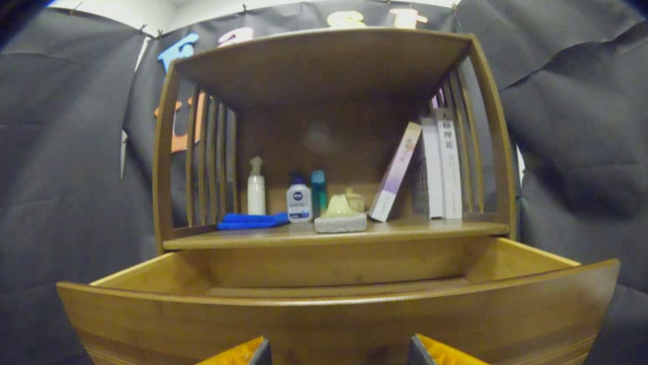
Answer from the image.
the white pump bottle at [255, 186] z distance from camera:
0.688 m
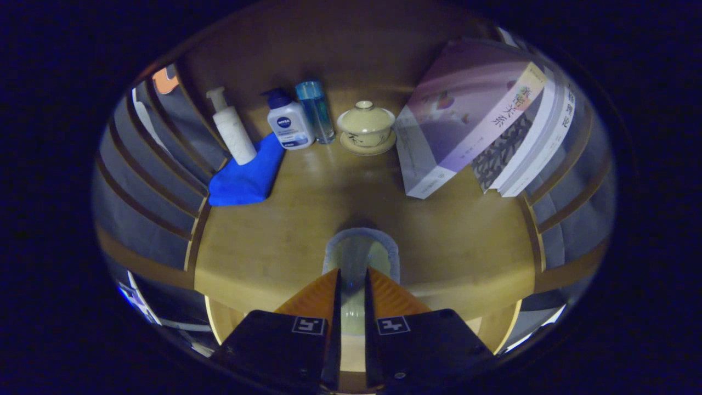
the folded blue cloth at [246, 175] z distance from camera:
0.250 m
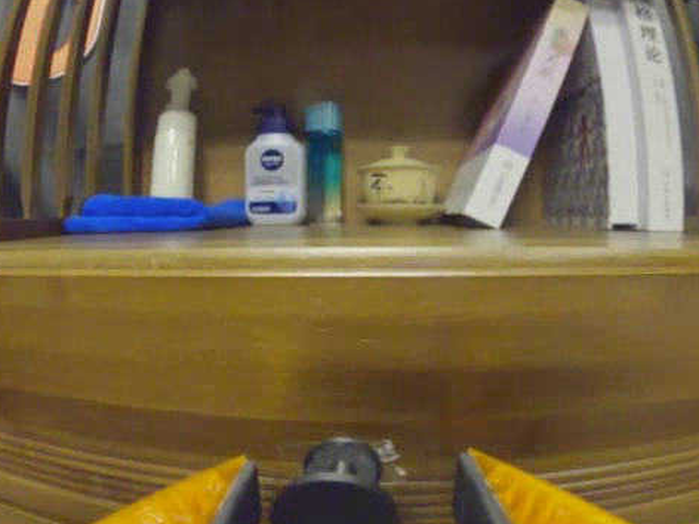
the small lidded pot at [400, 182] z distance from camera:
0.429 m
